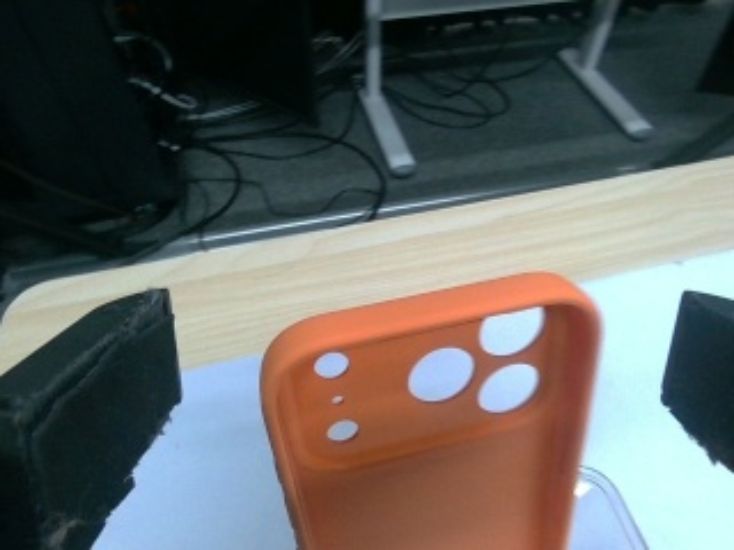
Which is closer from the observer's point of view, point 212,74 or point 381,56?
point 212,74

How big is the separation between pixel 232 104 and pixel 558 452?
1622 mm

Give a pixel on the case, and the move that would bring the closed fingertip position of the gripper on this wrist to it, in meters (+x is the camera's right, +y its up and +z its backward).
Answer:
[436,436], offset (0.006, -0.034, -0.015)

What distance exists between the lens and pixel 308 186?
1.36 metres

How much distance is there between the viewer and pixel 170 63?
4.334 ft

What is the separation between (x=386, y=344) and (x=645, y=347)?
0.674ft

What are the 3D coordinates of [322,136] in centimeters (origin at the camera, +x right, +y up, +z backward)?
(-13.3, 41.5, -149.4)

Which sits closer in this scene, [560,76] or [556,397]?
[556,397]

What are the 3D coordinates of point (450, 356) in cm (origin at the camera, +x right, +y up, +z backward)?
(4.3, -4.2, -25.7)

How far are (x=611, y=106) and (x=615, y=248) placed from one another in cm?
142.0

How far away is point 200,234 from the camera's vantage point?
4.140ft

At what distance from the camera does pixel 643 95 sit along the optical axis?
160.4cm

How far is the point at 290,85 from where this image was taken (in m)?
1.27

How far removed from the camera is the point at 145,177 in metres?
1.18

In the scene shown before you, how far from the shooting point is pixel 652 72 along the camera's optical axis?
5.522ft

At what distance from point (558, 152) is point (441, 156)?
343mm

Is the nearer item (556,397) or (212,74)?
(556,397)

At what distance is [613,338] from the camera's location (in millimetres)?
263
